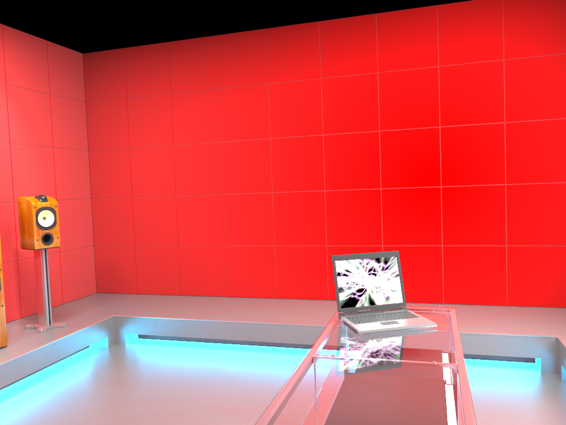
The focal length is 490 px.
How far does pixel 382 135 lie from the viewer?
13.9 ft

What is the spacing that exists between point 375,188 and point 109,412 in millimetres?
2690

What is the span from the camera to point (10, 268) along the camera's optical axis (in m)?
4.15

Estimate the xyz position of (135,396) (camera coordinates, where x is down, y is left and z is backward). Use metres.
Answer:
(1.18, 0.94, -3.13)

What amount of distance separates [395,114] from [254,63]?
138 cm

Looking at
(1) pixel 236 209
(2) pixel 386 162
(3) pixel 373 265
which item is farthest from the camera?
(1) pixel 236 209

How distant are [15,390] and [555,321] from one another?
3814 millimetres

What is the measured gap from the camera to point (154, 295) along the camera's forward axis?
4979mm

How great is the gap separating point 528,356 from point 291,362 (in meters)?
1.63

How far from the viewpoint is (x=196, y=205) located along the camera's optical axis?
189 inches

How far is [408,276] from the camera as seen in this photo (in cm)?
425

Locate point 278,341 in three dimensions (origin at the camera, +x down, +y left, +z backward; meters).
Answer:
(0.99, 0.04, -3.79)

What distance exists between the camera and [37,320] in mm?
4160

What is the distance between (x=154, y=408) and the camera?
295 centimetres

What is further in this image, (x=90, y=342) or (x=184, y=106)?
(x=184, y=106)

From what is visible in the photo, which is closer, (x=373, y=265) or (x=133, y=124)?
(x=373, y=265)

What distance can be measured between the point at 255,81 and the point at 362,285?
2.82 meters

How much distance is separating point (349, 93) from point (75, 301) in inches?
130

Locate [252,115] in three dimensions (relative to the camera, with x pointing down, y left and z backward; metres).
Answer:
(-0.90, 0.28, -4.57)

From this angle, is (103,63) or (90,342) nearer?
(90,342)

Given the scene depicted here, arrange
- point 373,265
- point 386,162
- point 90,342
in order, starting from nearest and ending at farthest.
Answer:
point 373,265 < point 90,342 < point 386,162

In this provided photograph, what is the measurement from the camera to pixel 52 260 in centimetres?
461

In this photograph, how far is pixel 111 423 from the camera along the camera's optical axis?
278 cm
